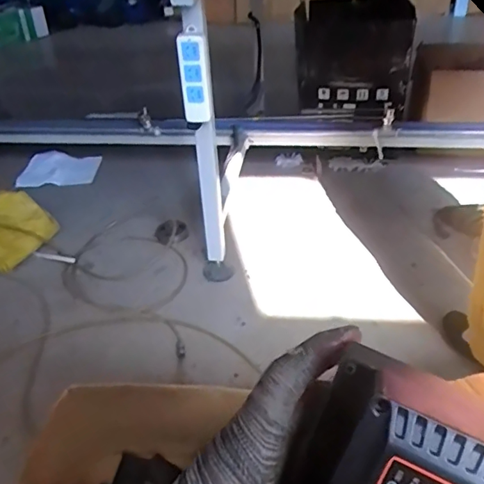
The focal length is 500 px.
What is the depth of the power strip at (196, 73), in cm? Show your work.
Edges: (191, 33), (198, 123)
Actual span ≈ 17.3 cm
Span in the image = √((198 − 191)² + (123 − 33)²) = 90 px
Distance from the camera = focal length × actual span / span in the image = 500 × 17.3 / 90 = 96.1 cm
